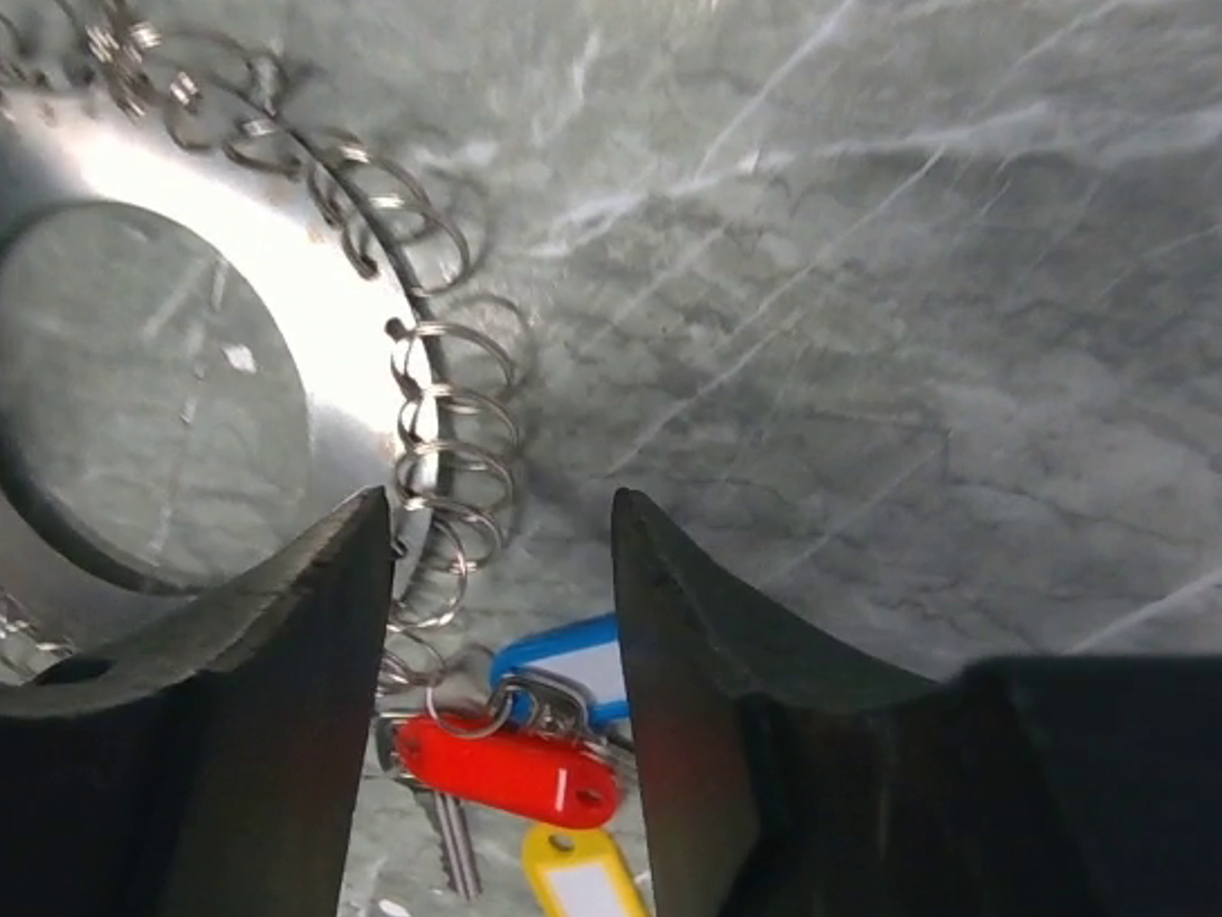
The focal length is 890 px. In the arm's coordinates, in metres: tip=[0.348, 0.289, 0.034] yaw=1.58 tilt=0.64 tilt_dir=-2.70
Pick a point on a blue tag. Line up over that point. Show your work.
Blue tag: at (580, 652)
Going straight down, the gripper lands at: (533, 467)
Error right in the picture ≈ 0.011 m
Error up in the picture ≈ -0.037 m
Picture right, in the arm's axes = (cos(yaw), sin(yaw)) = (cos(1.58), sin(1.58)) = (-0.009, 1.000)
Picture up, in the arm's axes = (-sin(yaw), cos(yaw)) = (-1.000, -0.009)
Move = error right · picture right + error up · picture up = 0.011 · (-0.009, 1.000) + (-0.037) · (-1.000, -0.009) = (0.037, 0.011) m
Goal = tip + move = (0.348, 0.289) + (0.037, 0.011) = (0.385, 0.300) m
Length of the move = √(0.037² + 0.011²) = 0.039 m
Lined up already (within 0.02 m)? 0.039 ≥ 0.02, so no
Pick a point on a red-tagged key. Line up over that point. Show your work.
Red-tagged key: at (535, 776)
Going straight down, the gripper lands at: (533, 467)
Error right in the picture ≈ 0.001 m
Error up in the picture ≈ -0.066 m
Picture right, in the arm's axes = (cos(yaw), sin(yaw)) = (cos(1.58), sin(1.58)) = (-0.009, 1.000)
Picture up, in the arm's axes = (-sin(yaw), cos(yaw)) = (-1.000, -0.009)
Move = error right · picture right + error up · picture up = 0.001 · (-0.009, 1.000) + (-0.066) · (-1.000, -0.009) = (0.066, 0.002) m
Goal = tip + move = (0.348, 0.289) + (0.066, 0.002) = (0.414, 0.291) m
Length of the move = √(0.066² + 0.002²) = 0.066 m
Lined up already (within 0.02 m)? 0.066 ≥ 0.02, so no
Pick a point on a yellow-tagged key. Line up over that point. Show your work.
Yellow-tagged key: at (580, 877)
Going straight down, the gripper lands at: (533, 467)
Error right in the picture ≈ 0.010 m
Error up in the picture ≈ -0.095 m
Picture right, in the arm's axes = (cos(yaw), sin(yaw)) = (cos(1.58), sin(1.58)) = (-0.009, 1.000)
Picture up, in the arm's axes = (-sin(yaw), cos(yaw)) = (-1.000, -0.009)
Move = error right · picture right + error up · picture up = 0.010 · (-0.009, 1.000) + (-0.095) · (-1.000, -0.009) = (0.095, 0.011) m
Goal = tip + move = (0.348, 0.289) + (0.095, 0.011) = (0.443, 0.300) m
Length of the move = √(0.095² + 0.011²) = 0.096 m
Lined up already (within 0.02 m)? 0.096 ≥ 0.02, so no
